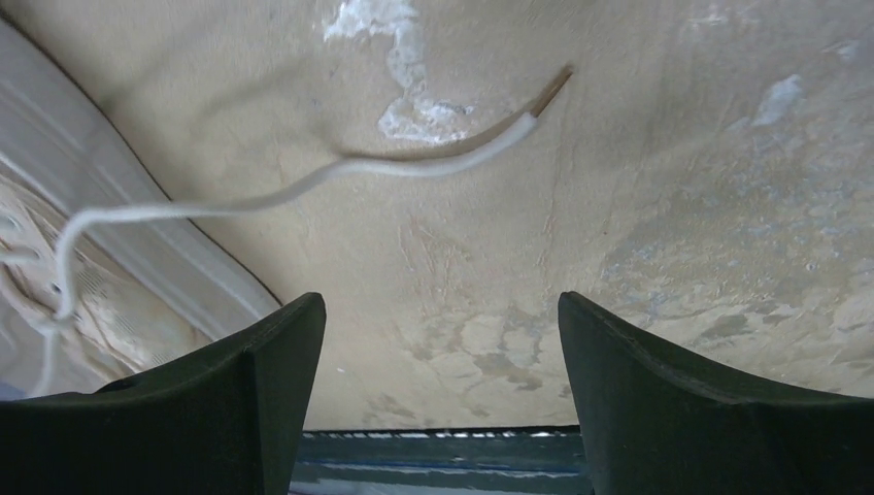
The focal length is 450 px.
Q: Does the shoe seen at (171,296) sit on the left-hand side of the gripper in this picture?
A: yes
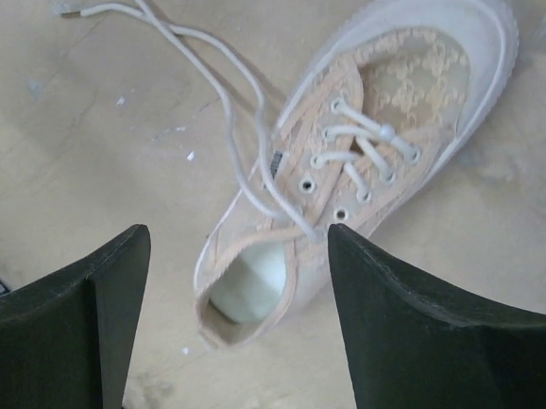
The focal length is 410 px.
Q: Does the sneaker seen at (394,97) sit on the left-hand side of the gripper in this picture?
A: no
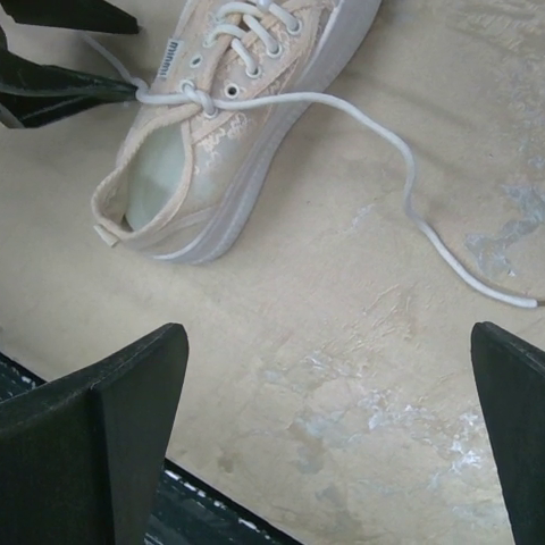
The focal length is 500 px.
Q: Does the shoe seen at (258,53) sit on the left-hand side of the gripper in this picture?
A: yes
